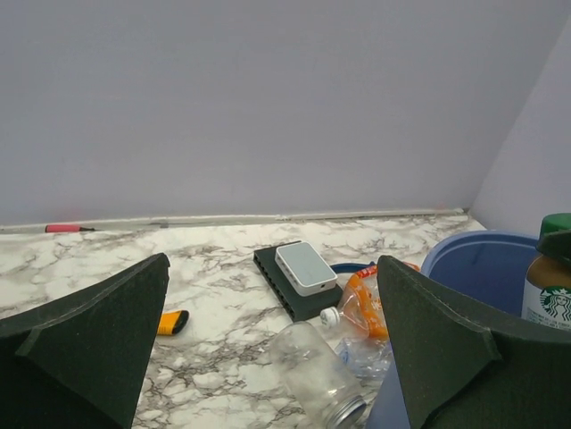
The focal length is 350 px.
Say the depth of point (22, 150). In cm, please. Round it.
59 centimetres

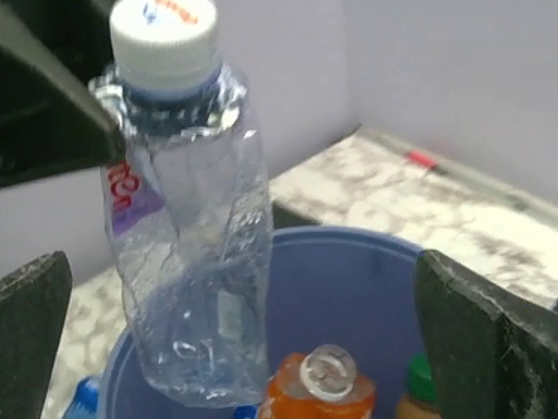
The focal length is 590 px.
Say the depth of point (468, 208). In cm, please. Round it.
86 centimetres

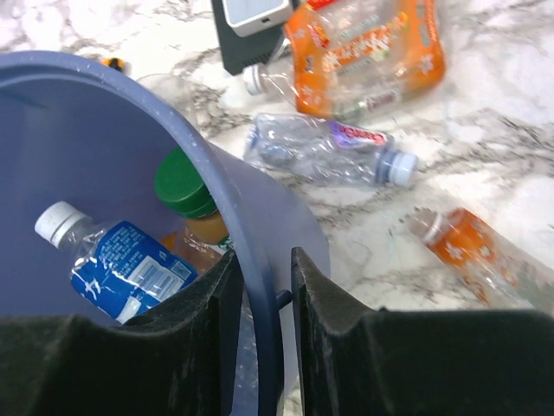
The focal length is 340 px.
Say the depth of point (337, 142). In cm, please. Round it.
36 centimetres

